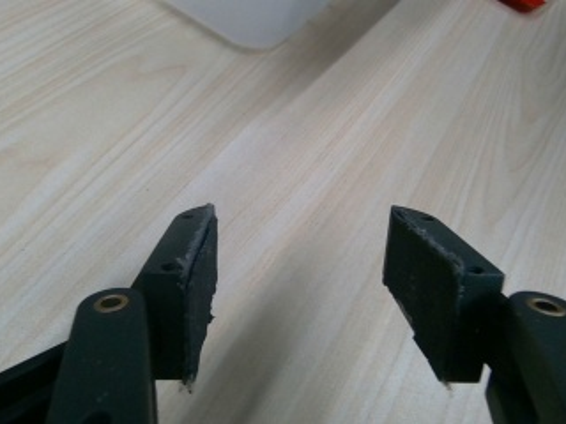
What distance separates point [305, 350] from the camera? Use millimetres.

About 138 millimetres

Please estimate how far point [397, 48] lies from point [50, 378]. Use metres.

About 0.238 metres

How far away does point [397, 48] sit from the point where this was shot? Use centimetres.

About 23.2 centimetres

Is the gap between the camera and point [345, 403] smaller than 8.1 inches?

Yes

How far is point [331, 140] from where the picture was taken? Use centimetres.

About 18.8 centimetres

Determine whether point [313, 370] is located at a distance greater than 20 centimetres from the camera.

No

